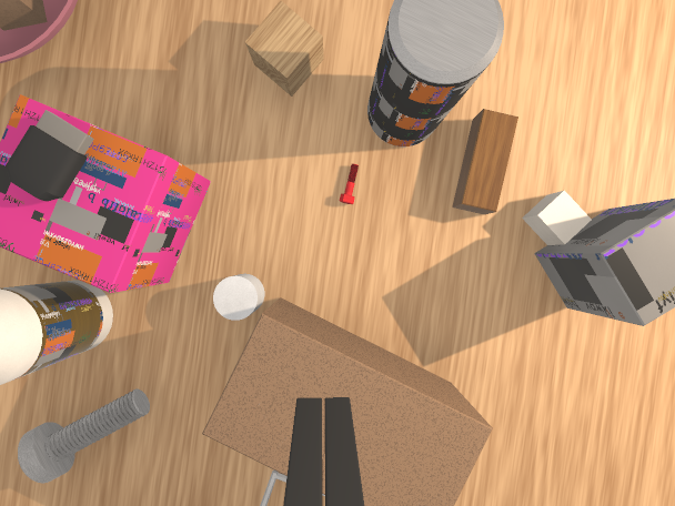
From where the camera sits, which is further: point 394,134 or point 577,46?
point 577,46

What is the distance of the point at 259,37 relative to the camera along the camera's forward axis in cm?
30.3

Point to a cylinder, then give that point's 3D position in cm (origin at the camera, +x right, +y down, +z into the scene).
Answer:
(238, 296), at (-6.7, 2.9, 30.7)

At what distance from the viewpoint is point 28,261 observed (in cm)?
33.8

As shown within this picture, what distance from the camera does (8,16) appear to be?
31.7cm

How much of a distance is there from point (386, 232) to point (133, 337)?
20.4cm

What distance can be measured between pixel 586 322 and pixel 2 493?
45.2cm

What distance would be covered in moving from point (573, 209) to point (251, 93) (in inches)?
9.57

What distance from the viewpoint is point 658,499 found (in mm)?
343

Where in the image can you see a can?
(431, 58)

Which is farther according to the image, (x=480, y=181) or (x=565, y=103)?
(x=565, y=103)

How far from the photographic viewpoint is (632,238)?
0.844 feet

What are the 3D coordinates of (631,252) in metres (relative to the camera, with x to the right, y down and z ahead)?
(0.163, 0.000, 0.257)

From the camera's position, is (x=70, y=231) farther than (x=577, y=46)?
No

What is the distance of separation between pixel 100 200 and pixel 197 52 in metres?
0.15

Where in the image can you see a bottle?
(37, 327)

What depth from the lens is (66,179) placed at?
23.8cm

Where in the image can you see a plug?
(48, 158)

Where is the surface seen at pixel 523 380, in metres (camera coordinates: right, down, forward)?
(0.138, 0.094, 0.342)

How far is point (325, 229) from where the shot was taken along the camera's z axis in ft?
1.12

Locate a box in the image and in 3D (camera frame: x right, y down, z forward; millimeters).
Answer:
[389,406], at (28, 84, 250)

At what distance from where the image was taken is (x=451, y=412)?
25.0cm

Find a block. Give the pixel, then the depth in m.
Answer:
(485, 162), 0.316 m
